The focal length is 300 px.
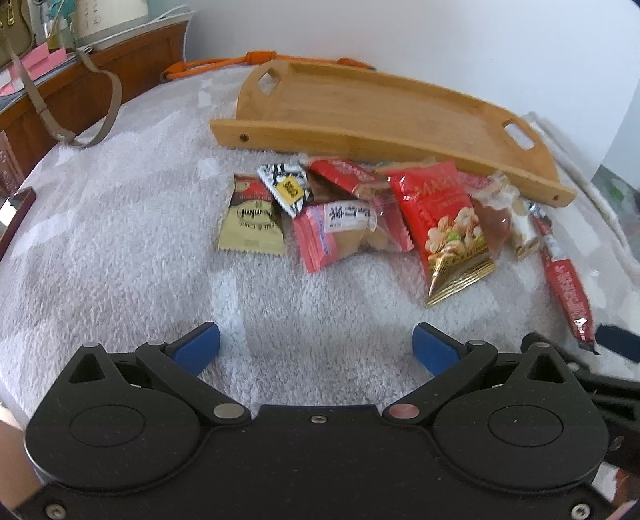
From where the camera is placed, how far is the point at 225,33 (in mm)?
546

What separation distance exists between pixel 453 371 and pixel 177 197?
21.7cm

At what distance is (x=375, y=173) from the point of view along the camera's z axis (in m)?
0.204

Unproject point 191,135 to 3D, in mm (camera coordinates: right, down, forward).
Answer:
(-131, -121, 271)

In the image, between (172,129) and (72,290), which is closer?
(72,290)

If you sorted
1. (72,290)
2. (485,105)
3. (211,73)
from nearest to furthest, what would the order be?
(72,290) < (485,105) < (211,73)

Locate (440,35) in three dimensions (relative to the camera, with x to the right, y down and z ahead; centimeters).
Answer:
(23.7, -42.9, 43.5)

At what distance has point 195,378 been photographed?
0.235 ft

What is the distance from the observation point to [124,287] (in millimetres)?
165

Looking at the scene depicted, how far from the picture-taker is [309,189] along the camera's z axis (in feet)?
0.645

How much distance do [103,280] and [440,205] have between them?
22.4 cm

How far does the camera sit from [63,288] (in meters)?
0.159

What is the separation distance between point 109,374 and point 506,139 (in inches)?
17.83

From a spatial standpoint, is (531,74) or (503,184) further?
(531,74)

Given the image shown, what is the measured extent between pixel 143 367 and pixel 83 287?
14.1 cm

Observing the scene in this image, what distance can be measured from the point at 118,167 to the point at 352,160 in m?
0.230

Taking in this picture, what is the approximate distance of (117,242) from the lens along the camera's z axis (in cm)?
18.5

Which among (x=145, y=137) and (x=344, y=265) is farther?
(x=145, y=137)

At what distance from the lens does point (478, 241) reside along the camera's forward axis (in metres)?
0.166

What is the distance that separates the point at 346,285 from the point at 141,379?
12.4cm

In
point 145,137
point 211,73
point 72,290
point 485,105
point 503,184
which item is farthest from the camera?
point 211,73

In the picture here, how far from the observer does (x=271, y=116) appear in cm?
27.7

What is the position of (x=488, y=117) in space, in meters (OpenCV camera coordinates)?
(0.262, -0.211, 0.376)
